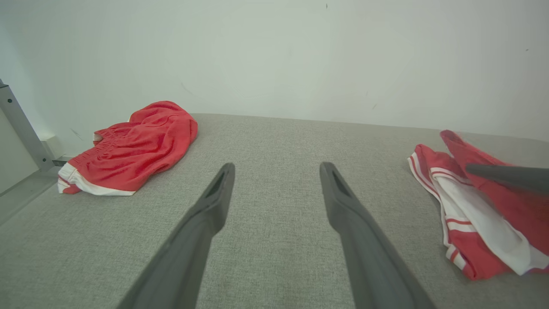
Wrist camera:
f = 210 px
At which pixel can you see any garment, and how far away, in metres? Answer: 467,222, 0.21 meters
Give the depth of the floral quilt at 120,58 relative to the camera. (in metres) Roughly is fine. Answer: not in the image
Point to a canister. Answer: no canister in view
